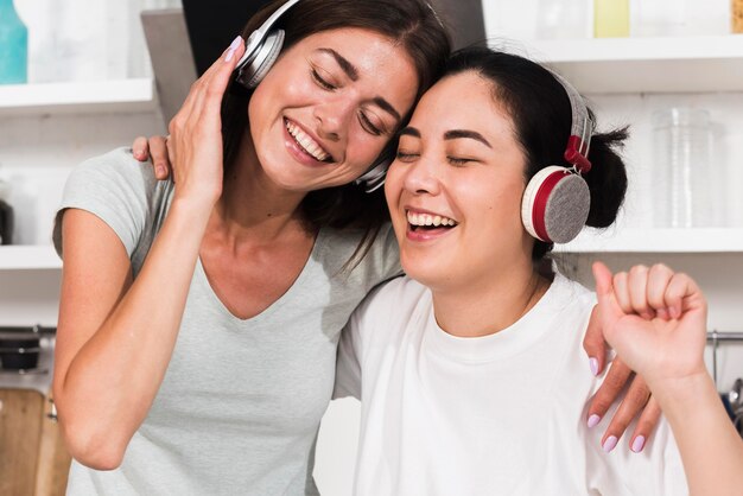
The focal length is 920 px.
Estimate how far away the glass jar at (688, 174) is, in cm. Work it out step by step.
Opposite edges: (688, 107), (688, 227)
True size ≈ 25.1 cm
Apparent size = 227 − 107 = 120 px
Depth = focal length × true size / apparent size = 920 × 25.1 / 120 = 192.4 cm
